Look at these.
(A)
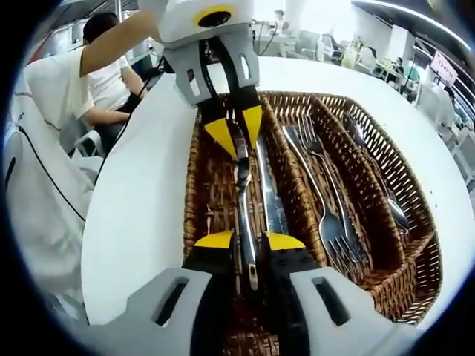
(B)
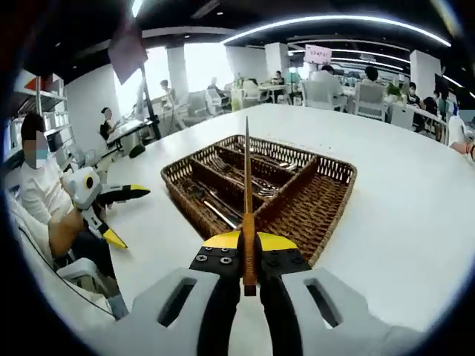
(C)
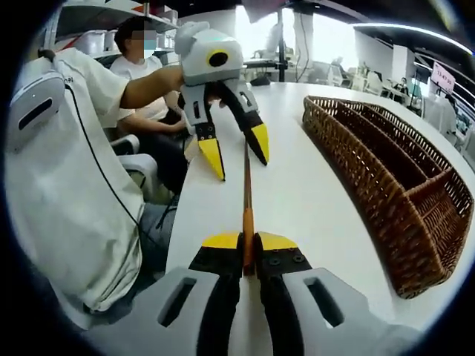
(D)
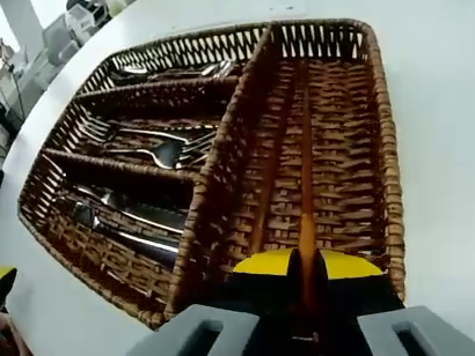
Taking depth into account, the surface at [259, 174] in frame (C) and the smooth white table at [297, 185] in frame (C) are 4.6 centimetres apart.
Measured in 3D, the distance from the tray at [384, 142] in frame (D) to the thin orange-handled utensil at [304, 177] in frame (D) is 6.1 centimetres.
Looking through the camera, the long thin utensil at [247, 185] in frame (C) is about 16.2 centimetres away.
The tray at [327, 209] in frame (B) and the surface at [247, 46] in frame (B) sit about 618.2 centimetres from each other.
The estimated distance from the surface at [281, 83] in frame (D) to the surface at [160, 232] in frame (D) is 16.5 centimetres.
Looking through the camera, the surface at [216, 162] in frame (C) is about 17.3 centimetres away.
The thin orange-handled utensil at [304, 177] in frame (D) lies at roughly 15.6 centimetres from the camera.
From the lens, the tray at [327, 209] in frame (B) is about 23.6 centimetres away.
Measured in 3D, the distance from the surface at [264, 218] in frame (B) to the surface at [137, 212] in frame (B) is 28.6 centimetres.
